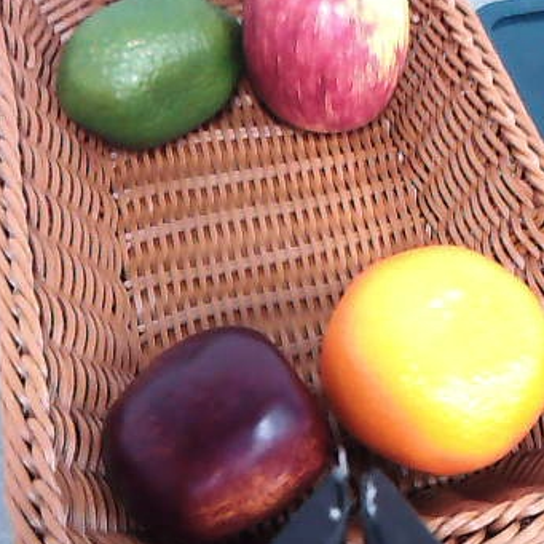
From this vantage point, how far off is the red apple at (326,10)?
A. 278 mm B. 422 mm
A
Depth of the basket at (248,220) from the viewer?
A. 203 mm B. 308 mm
B
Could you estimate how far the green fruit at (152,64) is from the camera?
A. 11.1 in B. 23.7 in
A
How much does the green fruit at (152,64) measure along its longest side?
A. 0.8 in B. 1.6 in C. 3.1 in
C
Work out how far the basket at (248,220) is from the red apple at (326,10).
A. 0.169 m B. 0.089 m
B
